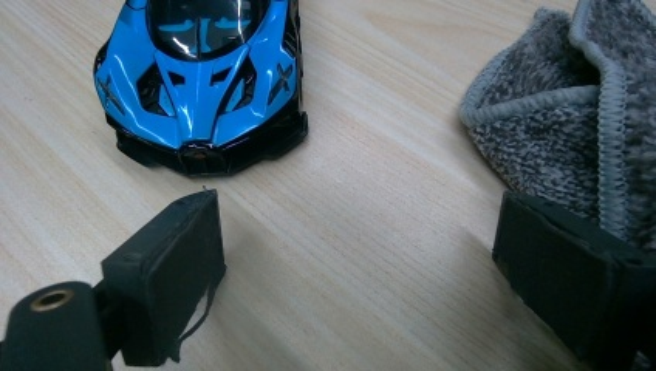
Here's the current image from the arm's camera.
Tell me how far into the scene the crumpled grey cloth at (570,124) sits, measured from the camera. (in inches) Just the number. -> 3.9
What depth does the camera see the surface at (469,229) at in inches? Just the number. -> 4.2
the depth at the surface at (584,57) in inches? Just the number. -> 4.3
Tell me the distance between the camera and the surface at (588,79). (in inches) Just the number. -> 4.3
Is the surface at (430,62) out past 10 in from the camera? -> No
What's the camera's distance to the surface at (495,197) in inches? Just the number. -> 4.4
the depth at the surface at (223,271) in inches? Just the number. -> 3.9
